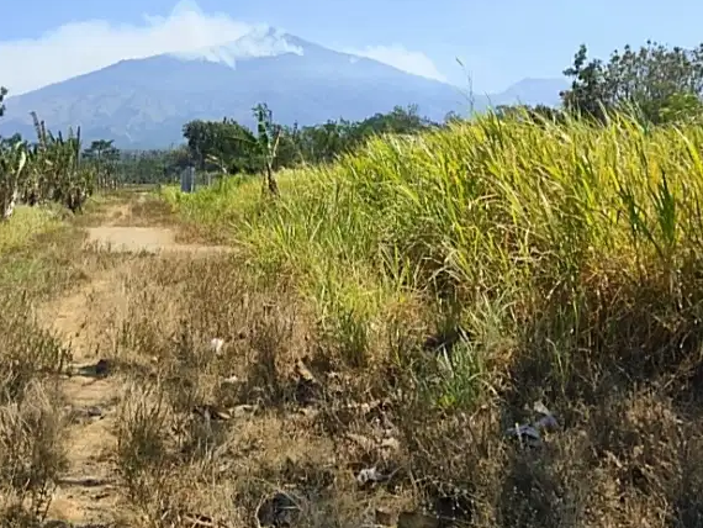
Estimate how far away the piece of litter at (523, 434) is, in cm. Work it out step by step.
Edge pixels: (506, 431), (541, 438)
Real size ≈ 12.9 cm
Size in pixels = √((541 - 506)² + (438 - 431)²) = 36 px
Focal length ≈ 670 px
Distance = focal length · real size / size in pixels = 670 · 12.9 / 36 = 240.1 cm
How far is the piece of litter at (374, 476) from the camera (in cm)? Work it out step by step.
Edge pixels: (358, 483), (388, 474)
Real size ≈ 11.2 cm
Size in pixels = √((388 - 358)² + (483 - 474)²) = 31 px
Distance = focal length · real size / size in pixels = 670 · 11.2 / 31 = 242.1 cm
